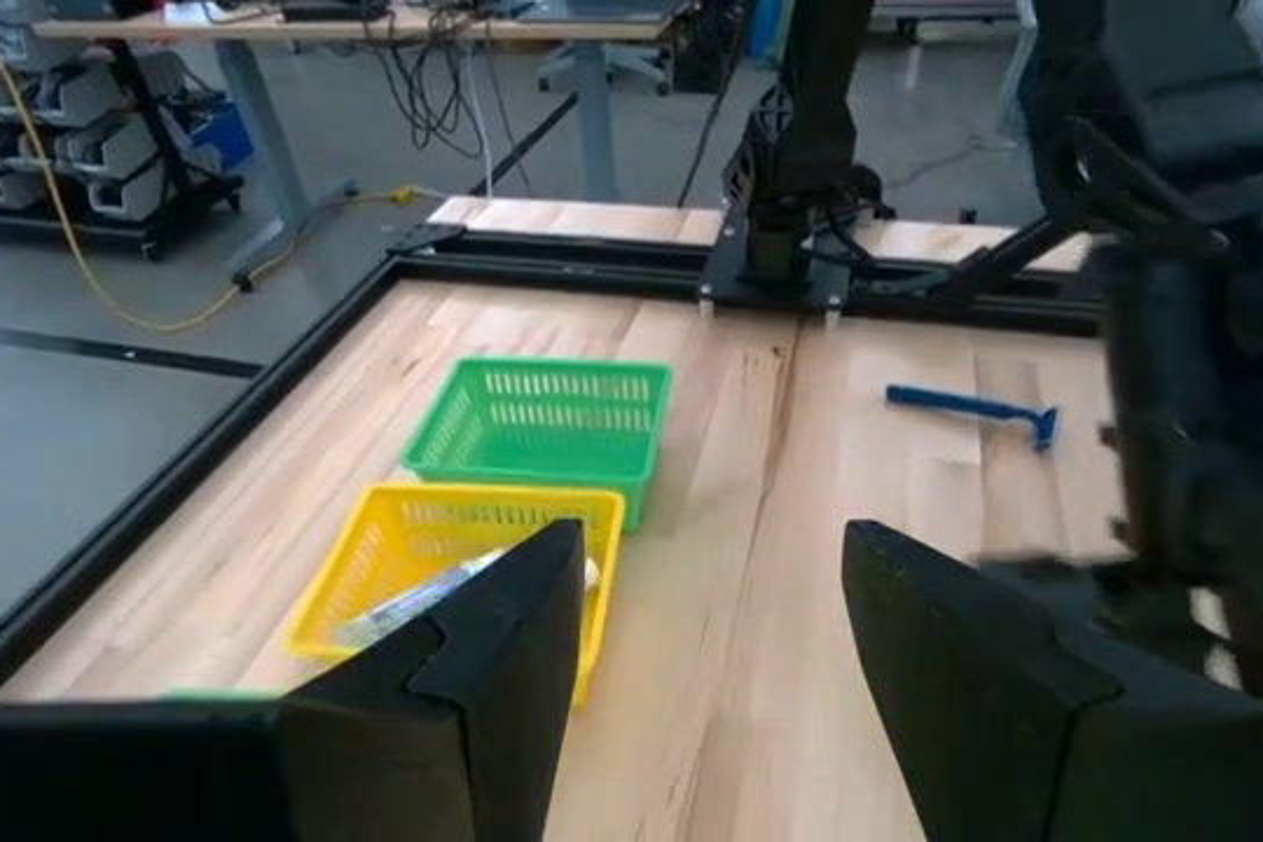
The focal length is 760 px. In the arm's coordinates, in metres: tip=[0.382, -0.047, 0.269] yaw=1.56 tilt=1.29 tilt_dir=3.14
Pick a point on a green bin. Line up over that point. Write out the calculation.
Green bin: at (536, 422)
Going straight down, the gripper lands: below the picture
Offset right in the picture ≈ -0.098 m
Offset up in the picture ≈ 0.365 m
Picture right, in the arm's axes = (cos(yaw), sin(yaw)) = (cos(1.56), sin(1.56)) = (0.011, 1.000)
Picture up, in the arm's axes = (-sin(yaw), cos(yaw)) = (-1.000, 0.011)
Move = offset right · picture right + offset up · picture up = -0.098 · (0.011, 1.000) + 0.365 · (-1.000, 0.011) = (-0.366, -0.094) m
Target = tip + move = (0.382, -0.047) + (-0.366, -0.094) = (0.016, -0.141) m
Length of the move = √((-0.366)² + (-0.094)²) = 0.378 m
Already lined up (within 0.02 m)? 0.378 ≥ 0.02, so no
